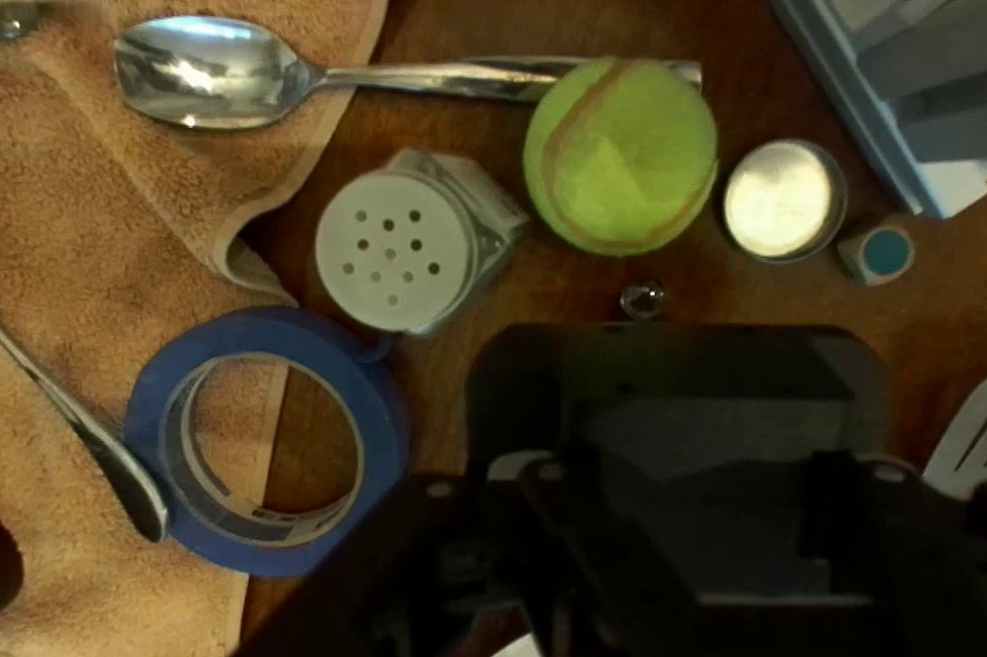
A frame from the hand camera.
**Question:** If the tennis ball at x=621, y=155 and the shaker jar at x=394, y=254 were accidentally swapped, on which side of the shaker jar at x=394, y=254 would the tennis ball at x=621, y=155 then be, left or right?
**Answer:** Left.

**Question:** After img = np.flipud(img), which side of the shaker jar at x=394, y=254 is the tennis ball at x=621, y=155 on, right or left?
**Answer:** Right.

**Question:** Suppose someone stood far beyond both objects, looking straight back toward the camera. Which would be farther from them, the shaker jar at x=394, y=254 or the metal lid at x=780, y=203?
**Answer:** The shaker jar.

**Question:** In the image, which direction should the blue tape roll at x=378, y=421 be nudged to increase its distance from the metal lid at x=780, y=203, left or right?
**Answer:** Left.

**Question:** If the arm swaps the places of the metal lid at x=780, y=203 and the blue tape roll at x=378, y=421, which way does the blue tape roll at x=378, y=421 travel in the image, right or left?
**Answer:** Right.

